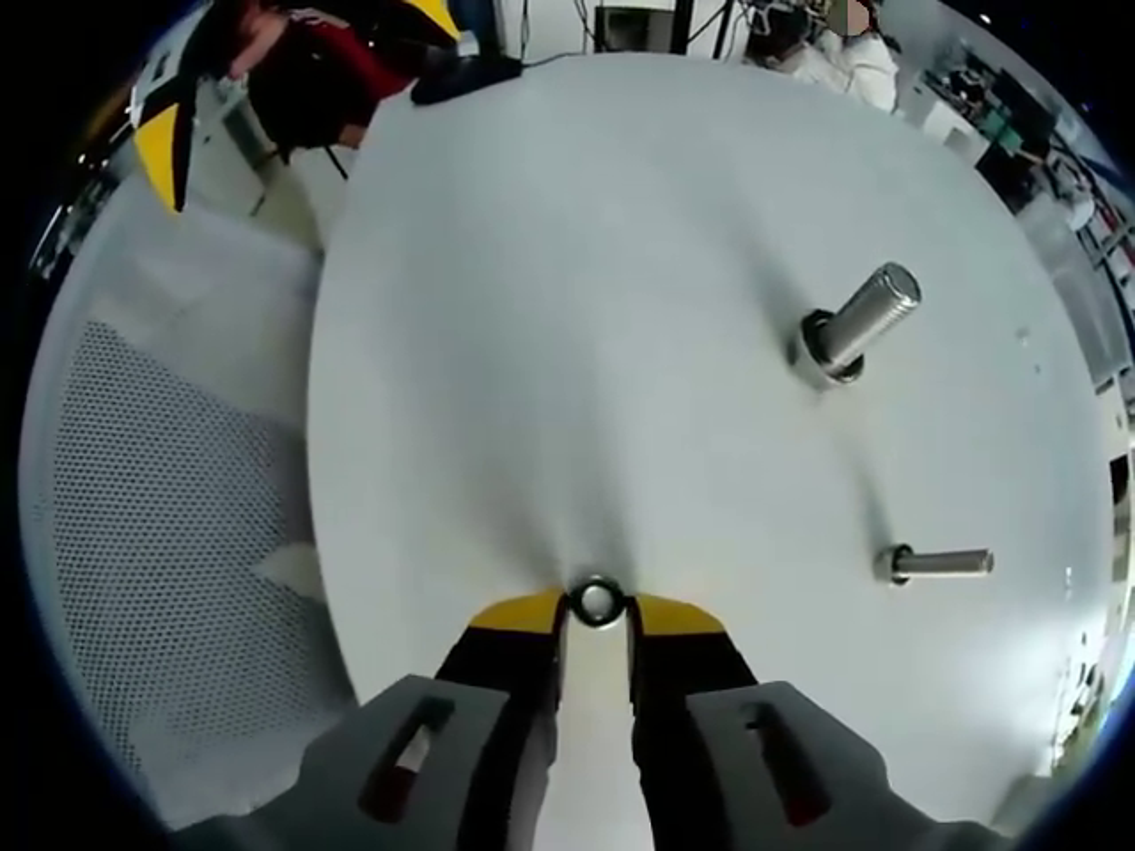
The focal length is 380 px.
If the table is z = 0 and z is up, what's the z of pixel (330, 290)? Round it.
0 inches
